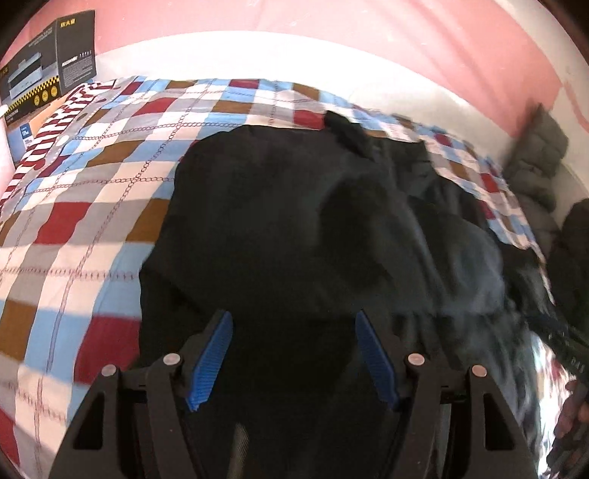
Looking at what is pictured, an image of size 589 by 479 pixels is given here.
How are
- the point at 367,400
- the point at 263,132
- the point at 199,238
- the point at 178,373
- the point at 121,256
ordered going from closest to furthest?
the point at 178,373
the point at 367,400
the point at 199,238
the point at 121,256
the point at 263,132

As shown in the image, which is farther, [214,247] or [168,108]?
[168,108]

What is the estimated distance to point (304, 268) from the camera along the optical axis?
0.17 m

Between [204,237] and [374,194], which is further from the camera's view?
[374,194]

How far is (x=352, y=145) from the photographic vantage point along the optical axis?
305mm

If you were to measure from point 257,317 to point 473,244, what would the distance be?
0.810 ft

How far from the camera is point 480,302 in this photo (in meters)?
0.20

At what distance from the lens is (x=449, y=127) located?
597 millimetres

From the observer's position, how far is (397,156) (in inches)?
12.86

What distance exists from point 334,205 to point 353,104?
473mm

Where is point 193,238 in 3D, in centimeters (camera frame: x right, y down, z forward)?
(-7.5, -0.1, 16.5)

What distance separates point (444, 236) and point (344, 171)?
0.14 meters

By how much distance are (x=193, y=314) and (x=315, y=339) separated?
0.09m

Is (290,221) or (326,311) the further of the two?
(290,221)

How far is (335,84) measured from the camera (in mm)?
528

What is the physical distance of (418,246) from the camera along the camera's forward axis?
195 mm

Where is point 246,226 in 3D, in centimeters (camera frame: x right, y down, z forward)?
(-3.6, -1.0, 17.7)

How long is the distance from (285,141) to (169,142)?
184 millimetres

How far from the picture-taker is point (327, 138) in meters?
0.31

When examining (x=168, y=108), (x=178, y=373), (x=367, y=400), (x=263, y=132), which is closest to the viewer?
(x=178, y=373)

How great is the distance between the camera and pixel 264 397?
0.405 ft

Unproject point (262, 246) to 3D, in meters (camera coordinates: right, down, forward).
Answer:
(-0.023, 0.005, 0.173)

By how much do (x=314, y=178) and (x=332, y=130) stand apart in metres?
0.16
